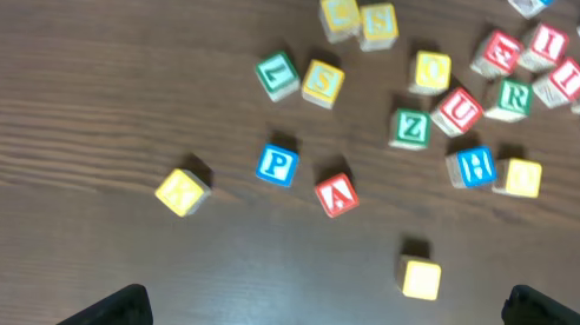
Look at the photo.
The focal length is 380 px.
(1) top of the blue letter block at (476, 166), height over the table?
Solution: 3.1 cm
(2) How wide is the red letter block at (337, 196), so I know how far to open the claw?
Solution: 3.0 cm
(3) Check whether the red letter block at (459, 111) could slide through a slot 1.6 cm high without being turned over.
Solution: no
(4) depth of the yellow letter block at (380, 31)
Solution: 34.4 cm
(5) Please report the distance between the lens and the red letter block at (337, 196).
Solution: 33.5 cm
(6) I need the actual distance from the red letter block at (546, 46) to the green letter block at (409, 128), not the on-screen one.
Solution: 15.0 cm
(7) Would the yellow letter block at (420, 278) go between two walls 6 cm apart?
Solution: yes
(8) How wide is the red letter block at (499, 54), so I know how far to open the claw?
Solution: 3.5 cm
